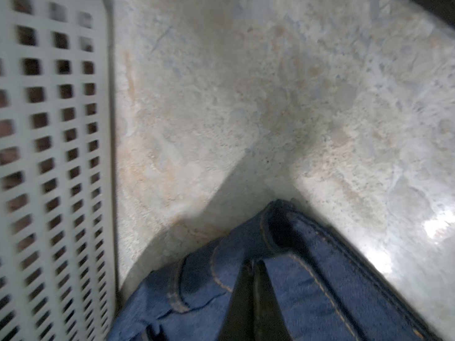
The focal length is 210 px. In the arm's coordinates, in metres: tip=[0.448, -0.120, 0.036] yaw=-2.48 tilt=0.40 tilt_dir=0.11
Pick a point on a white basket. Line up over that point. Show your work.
White basket: pixel (31, 272)
Spot straight below the gripper: (256, 254)
Gap right in the image: about -0.103 m
Gap up in the image: about -0.007 m
Image right, in the arm's axes = (cos(yaw), sin(yaw)) = (cos(-2.48), sin(-2.48)) = (-0.789, -0.614)
Image up, in the arm's axes = (-sin(yaw), cos(yaw)) = (0.614, -0.789)
Move = gap right * image right + gap up * image up = -0.103 * (-0.789, -0.614) + (-0.007) * (0.614, -0.789) = (0.077, 0.069) m
Goal = tip + move = (0.448, -0.120) + (0.077, 0.069) = (0.525, -0.051) m
Distance to move = sqrt(0.077^2 + 0.069^2) = 0.103 m
Lined up before the move (within 0.02 m)? 0.103 >= 0.02, so no
